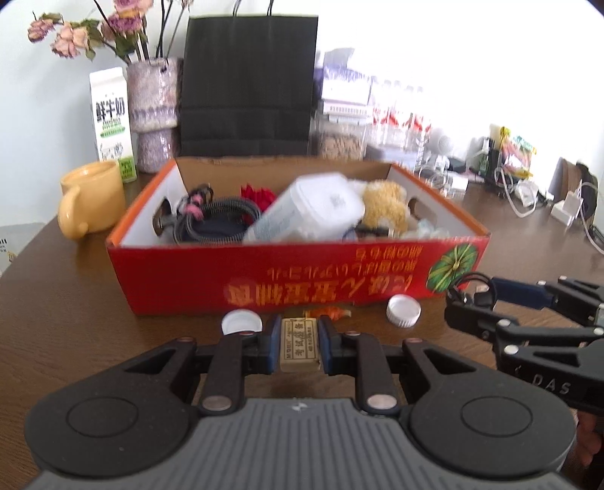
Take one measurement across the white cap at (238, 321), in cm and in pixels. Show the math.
Real size ≈ 3.0 cm
Edge pixels: (221, 323), (261, 319)
Size in the image = √((261 − 221)² + (323 − 319)²) = 40 px
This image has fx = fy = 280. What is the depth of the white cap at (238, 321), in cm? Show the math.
Depth = focal length × real size ÷ size in the image = 280 × 3.0 ÷ 40 = 21.0 cm
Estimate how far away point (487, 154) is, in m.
0.656
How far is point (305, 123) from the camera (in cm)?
50.1
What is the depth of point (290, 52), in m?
0.425
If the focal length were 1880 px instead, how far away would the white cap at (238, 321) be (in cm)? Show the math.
Depth = focal length × real size ÷ size in the image = 1880 × 3.0 ÷ 40 = 141.0 cm
